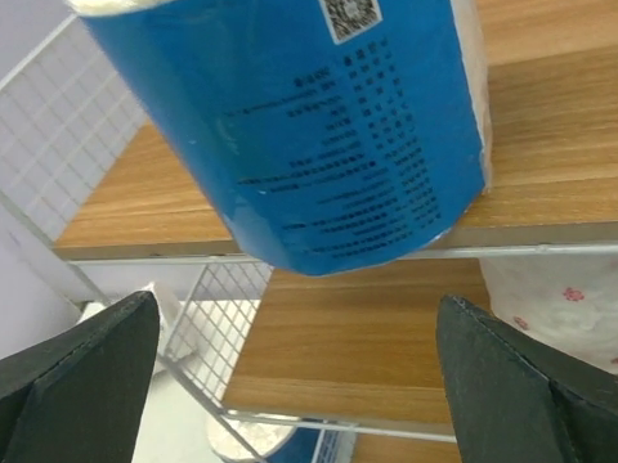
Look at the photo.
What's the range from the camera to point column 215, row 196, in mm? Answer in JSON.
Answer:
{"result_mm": 177}
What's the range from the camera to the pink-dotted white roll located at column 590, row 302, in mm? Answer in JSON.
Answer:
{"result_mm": 248}
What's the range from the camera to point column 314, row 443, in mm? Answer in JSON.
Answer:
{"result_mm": 540}
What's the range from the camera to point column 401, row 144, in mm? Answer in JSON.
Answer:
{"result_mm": 154}
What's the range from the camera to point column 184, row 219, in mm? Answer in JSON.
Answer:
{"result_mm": 245}
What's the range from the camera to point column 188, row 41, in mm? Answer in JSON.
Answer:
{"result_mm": 133}
